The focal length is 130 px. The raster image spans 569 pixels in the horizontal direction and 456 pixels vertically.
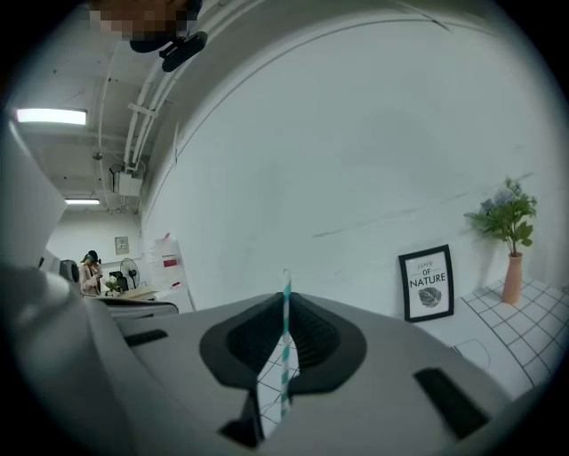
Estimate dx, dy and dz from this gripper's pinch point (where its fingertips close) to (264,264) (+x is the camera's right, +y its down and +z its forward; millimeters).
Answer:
(-91, 108, 474)

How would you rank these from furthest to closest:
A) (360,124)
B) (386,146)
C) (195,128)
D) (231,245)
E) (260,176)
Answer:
1. (195,128)
2. (231,245)
3. (260,176)
4. (360,124)
5. (386,146)

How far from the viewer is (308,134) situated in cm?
46.8

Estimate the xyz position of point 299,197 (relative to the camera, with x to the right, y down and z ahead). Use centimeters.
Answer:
(4.7, -11.4, 49.6)

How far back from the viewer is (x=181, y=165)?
1093mm

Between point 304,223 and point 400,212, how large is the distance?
1.048 ft

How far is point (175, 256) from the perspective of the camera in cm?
110.6

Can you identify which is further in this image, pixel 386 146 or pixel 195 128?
pixel 195 128

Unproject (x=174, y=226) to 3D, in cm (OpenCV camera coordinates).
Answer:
(-118.0, -1.1, 118.1)

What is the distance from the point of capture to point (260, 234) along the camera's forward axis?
588 mm

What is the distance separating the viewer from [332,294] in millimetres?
435

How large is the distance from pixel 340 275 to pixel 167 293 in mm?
1435

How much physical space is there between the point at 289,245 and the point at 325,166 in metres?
0.32

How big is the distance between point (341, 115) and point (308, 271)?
0.60m

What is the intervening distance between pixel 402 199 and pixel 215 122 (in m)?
1.23

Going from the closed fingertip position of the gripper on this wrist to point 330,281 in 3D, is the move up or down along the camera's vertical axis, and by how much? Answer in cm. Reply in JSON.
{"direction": "down", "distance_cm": 13.6}

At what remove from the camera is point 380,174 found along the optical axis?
0.36m

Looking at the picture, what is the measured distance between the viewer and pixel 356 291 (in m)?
0.39

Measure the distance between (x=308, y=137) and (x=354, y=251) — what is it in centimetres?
45.4

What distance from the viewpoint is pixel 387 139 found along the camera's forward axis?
33.5 cm

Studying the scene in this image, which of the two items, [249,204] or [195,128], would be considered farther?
[195,128]

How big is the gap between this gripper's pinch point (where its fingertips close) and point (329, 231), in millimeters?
373

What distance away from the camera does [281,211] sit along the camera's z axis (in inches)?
21.05

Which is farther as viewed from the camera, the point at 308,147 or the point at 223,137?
the point at 223,137

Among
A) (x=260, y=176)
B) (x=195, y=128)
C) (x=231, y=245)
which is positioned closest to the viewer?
(x=260, y=176)

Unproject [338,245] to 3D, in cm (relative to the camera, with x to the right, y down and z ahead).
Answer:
(17.2, 5.9, 42.9)

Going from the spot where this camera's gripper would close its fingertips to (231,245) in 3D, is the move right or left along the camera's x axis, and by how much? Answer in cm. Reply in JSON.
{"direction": "left", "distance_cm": 28.9}
